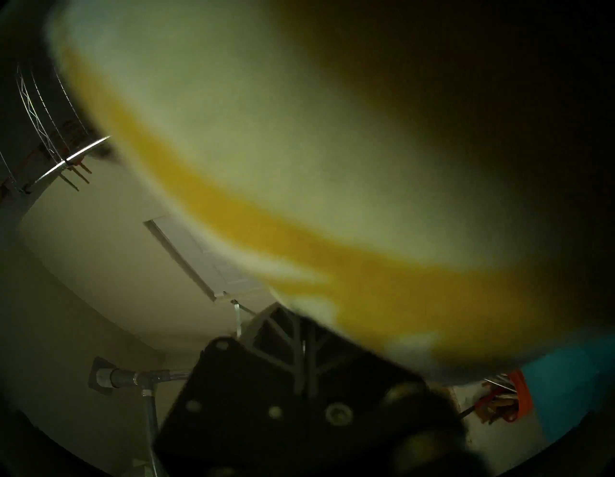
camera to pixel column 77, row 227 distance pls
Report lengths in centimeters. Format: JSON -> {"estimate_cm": 116.7}
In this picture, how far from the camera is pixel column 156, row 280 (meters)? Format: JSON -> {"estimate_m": 1.548}
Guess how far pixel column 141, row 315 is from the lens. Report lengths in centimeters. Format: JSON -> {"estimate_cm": 184.3}
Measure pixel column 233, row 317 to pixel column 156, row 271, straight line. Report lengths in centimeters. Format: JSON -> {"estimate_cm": 75.6}
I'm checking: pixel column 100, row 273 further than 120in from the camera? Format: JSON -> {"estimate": false}
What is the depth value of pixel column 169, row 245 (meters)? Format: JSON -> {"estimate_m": 1.372}
